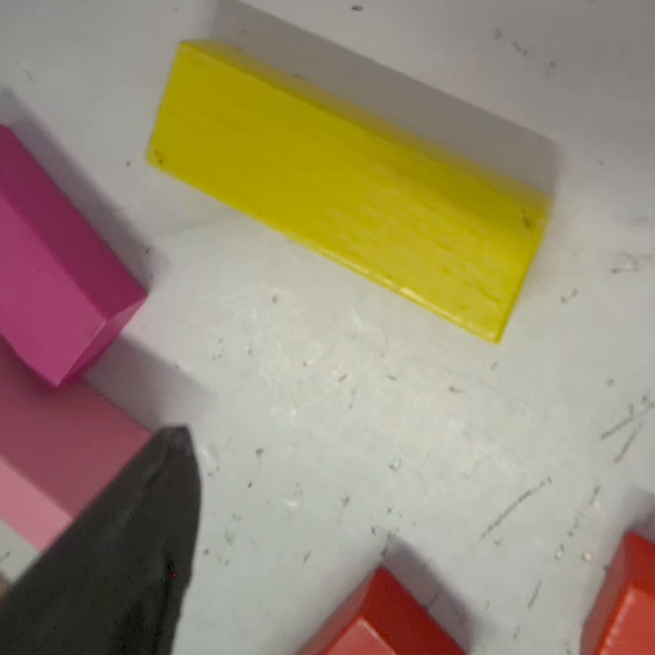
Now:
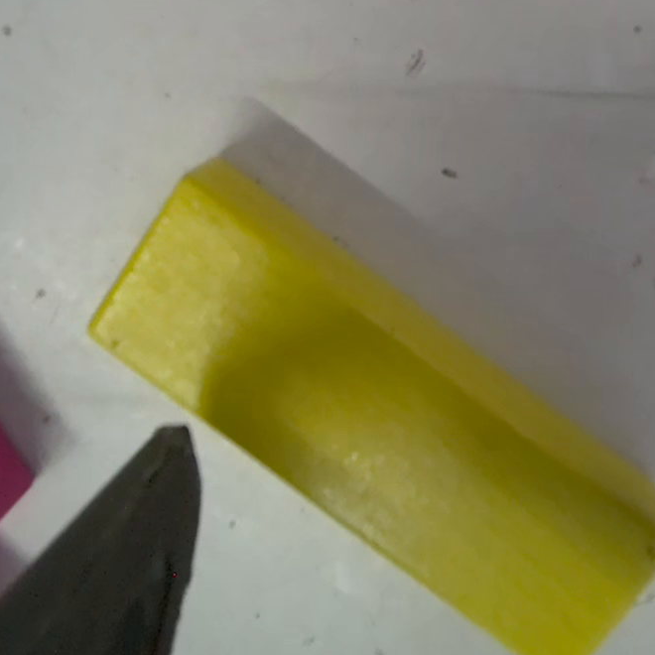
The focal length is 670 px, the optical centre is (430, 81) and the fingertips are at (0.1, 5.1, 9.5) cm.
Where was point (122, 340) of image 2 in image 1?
[167, 156]
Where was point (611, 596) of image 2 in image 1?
[514, 267]
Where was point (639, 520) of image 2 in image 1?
[517, 200]
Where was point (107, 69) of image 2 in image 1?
[137, 3]
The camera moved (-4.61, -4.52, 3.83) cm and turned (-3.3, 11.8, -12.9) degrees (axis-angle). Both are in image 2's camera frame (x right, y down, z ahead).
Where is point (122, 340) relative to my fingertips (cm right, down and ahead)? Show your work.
Same point in image 1: (167, 156)
Lens distortion: small
Corrected for the turn = (167, 156) rotated by (3.3, -11.8, 12.9) degrees = (-14, 40)
Parallax in y = 40 - 340 = -300 px
Pixels from centre = 40 - 81 = -41 px
Depth = (focal length · move down - pixels from centre · move ahead) / parallax = (670 · (-4.52) - (-41) · 3.83) / (-300) = (-3028.4 - (-157.03)) / (-300) = -2871.37 / (-300) = 9.6 cm
Right of the camera ≈ -4.4 cm
Down from the camera ≈ 3.5 cm
Offset = (right, down, depth) - fingertips = (-4.4, 3.5, 9.6) - (0.1, 5.1, 9.5) = (-4.5, -1.6, 0.1) cm
Between the fingers? maybe
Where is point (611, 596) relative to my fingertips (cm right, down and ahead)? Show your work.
Same point in image 1: (514, 267)
Lens distortion: small
Corrected for the turn = (514, 267) rotated by (3.3, -11.8, 12.9) degrees = (338, 225)
Parallax in y = 225 - 596 = -371 px
Pixels from centre = 225 - 81 = 144 px
Depth = (focal length · move down - pixels from centre · move ahead) / parallax = (670 · (-4.52) - 144 · 3.83) / (-371) = (-3028.4 - 551.52) / (-371) = -3579.92 / (-371) = 9.6 cm
Right of the camera ≈ 2.6 cm
Down from the camera ≈ 7.0 cm
Offset = (right, down, depth) - fingertips = (2.6, 7.0, 9.6) - (0.1, 5.1, 9.5) = (2.5, 1.9, 0.1) cm
Between the fingers? maybe
